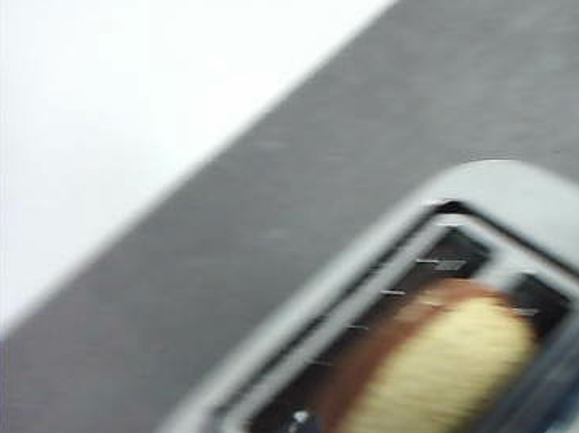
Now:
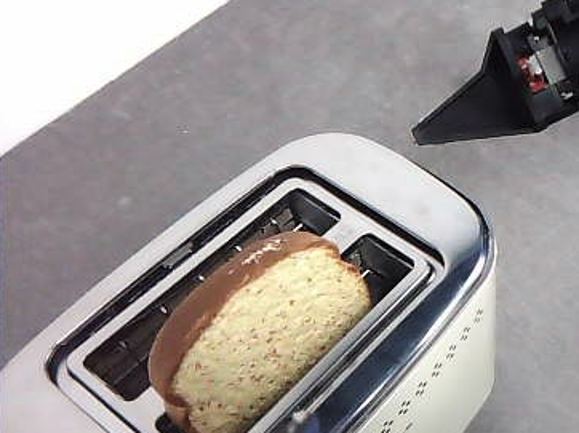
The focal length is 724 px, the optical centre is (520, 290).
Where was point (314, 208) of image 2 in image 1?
[471, 246]
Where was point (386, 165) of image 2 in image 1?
[542, 192]
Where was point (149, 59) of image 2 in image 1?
[292, 86]
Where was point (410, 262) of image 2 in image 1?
[576, 303]
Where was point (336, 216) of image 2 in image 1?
[495, 254]
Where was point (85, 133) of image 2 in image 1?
[237, 165]
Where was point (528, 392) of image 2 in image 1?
out of view
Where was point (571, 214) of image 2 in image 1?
out of view
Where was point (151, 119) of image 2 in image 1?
[296, 146]
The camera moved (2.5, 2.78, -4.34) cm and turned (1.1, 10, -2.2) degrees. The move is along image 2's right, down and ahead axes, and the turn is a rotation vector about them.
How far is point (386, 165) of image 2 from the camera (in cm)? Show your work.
Match in image 1: (542, 192)
Lens distortion: small
Without the rotation = (542, 192) rotated by (-1.1, -10, 2.2) degrees = (419, 204)
Disparity in y = 204 - 165 = 39 px
Pixels from centre = 204 - 290 = -86 px
Depth = (focal length * move down - pixels from centre * move ahead) / disparity = (724 * 2.78 - (-86) * (-4.34)) / 39 = (2012.72 - 373.24) / 39 = 1639.48 / 39 = 42.0 cm
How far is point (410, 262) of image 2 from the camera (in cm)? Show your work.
Match in image 1: (576, 303)
Lens distortion: small
Without the rotation = (576, 303) rotated by (-1.1, -10, 2.2) degrees = (449, 317)
Disparity in y = 317 - 262 = 55 px
Pixels from centre = 317 - 290 = 27 px
Depth = (focal length * move down - pixels from centre * move ahead) / disparity = (724 * 2.78 - 27 * (-4.34)) / 55 = (2012.72 - (-117.18)) / 55 = 2129.9 / 55 = 38.7 cm
